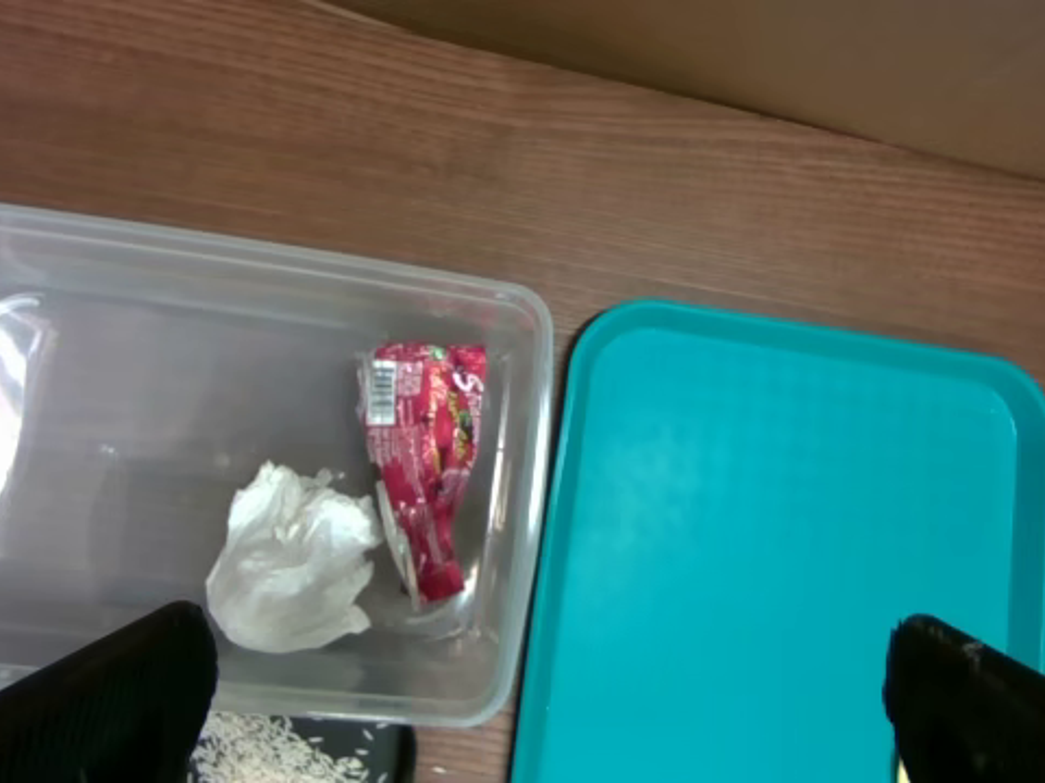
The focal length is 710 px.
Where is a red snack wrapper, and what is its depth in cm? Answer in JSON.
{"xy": [423, 379], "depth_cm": 37.2}
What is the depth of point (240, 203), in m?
0.404
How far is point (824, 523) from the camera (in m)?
0.421
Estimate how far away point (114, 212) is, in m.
0.395
